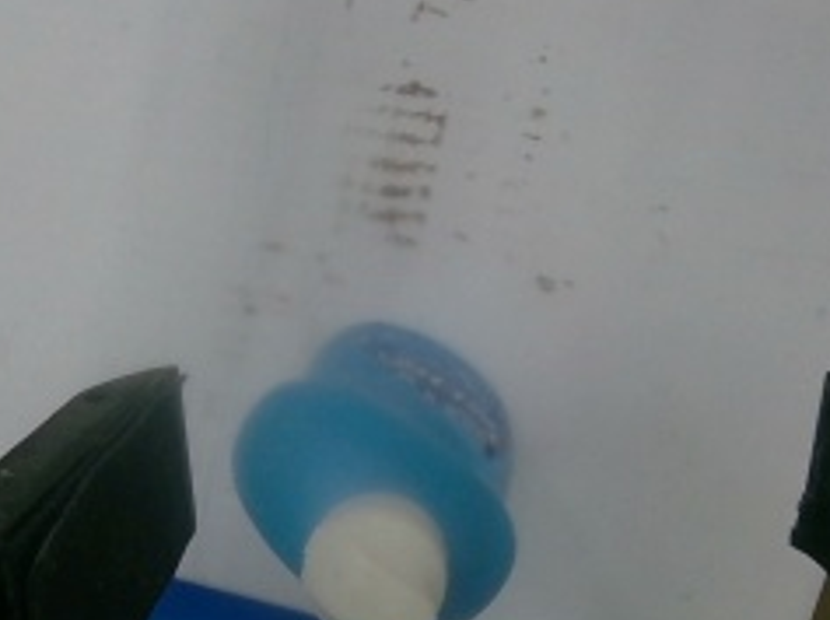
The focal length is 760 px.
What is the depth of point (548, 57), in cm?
33.1
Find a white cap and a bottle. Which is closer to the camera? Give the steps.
White cap: at (376, 551), depth ≈ 16.7 cm
Bottle: at (376, 443), depth ≈ 19.7 cm
Comparison: 16.7 < 19.7
Answer: white cap
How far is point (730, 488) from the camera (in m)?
0.35
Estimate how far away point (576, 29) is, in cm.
32.8
